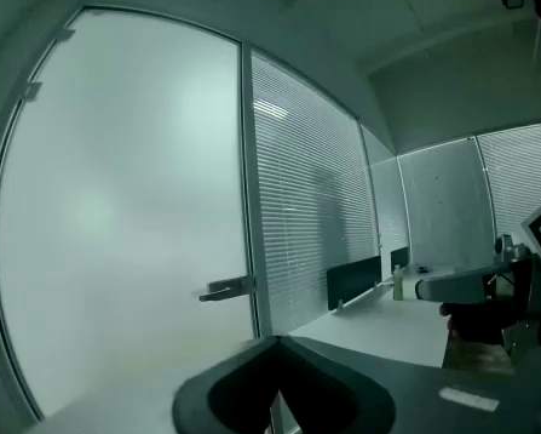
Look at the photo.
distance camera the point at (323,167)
101.7 cm
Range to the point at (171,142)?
52.5 cm
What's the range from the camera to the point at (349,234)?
110.2 cm
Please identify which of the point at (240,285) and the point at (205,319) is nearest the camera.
The point at (205,319)
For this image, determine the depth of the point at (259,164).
72.8 cm
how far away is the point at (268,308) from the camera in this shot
64.0 cm
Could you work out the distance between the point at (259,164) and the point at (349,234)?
73.1 cm
